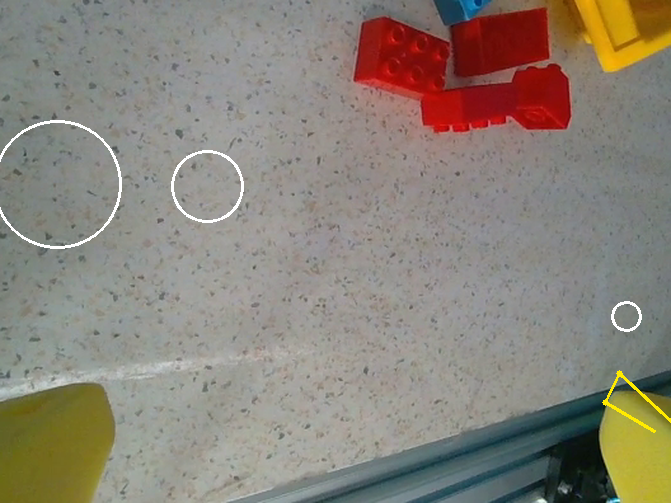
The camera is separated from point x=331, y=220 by 27 cm.
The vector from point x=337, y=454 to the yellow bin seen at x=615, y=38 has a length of 33 cm.
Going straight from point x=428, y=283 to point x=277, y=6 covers 19 cm.
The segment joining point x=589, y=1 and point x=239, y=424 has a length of 33 cm.
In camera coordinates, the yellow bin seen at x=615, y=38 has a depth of 32 cm.
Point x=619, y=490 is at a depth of 9 cm.
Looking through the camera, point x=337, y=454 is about 31 cm away.
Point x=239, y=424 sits 27 cm from the camera.
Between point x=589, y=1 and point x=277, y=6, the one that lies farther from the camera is point x=589, y=1.
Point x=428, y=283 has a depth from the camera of 32 cm.
